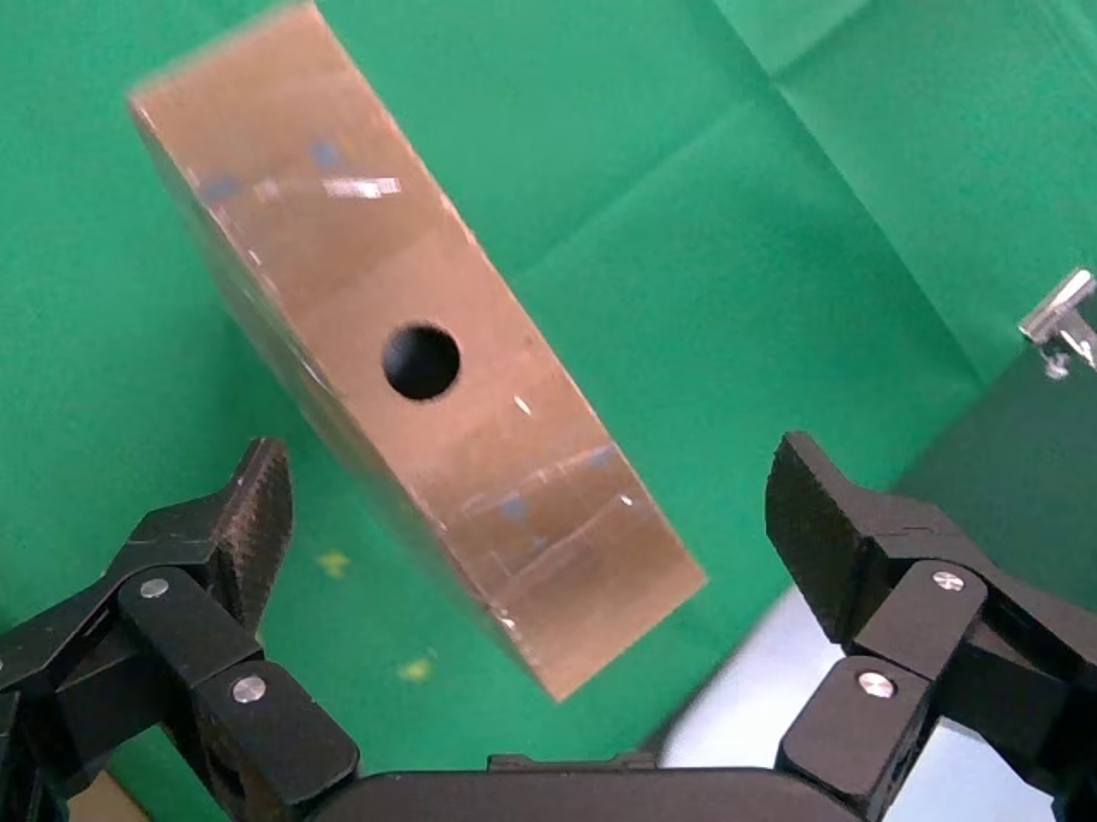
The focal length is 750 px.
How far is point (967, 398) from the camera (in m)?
0.54
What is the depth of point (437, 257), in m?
0.19
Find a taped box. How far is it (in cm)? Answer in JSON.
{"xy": [384, 321], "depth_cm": 18.3}
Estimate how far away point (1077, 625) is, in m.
0.10
